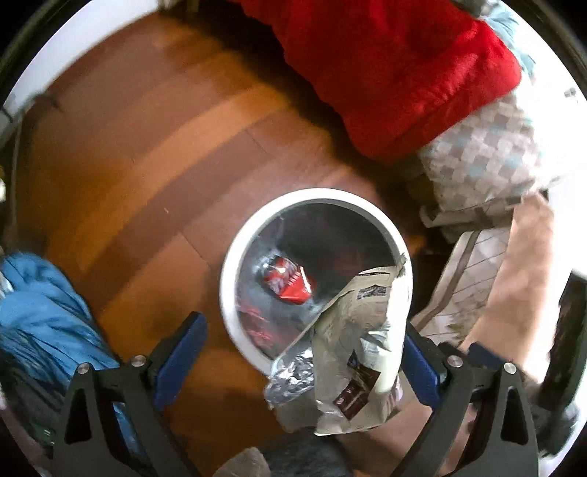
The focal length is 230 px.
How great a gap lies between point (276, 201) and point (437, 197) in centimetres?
39.5

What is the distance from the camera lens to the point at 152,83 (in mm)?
450

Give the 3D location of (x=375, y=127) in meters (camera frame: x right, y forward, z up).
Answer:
(0.175, 0.418, 0.264)

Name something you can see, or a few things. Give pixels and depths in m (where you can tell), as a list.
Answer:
- bin (234,257): 0.226 m
- wrapper (352,352)

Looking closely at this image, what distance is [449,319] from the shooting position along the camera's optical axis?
0.319 m

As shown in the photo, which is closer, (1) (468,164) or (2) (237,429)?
(1) (468,164)

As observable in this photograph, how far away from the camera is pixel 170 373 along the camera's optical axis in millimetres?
67

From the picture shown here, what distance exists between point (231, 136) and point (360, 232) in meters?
0.406

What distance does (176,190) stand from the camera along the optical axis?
1.493 ft

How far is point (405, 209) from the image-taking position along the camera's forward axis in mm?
589

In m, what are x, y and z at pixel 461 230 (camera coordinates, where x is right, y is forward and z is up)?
(0.460, 0.498, 0.050)

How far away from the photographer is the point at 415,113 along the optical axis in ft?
1.060

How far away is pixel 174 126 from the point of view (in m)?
0.462

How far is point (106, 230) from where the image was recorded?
15.86 inches

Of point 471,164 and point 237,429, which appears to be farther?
point 237,429

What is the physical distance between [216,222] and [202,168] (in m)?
0.140

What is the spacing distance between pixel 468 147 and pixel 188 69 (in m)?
0.786

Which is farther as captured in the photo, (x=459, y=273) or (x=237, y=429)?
(x=237, y=429)
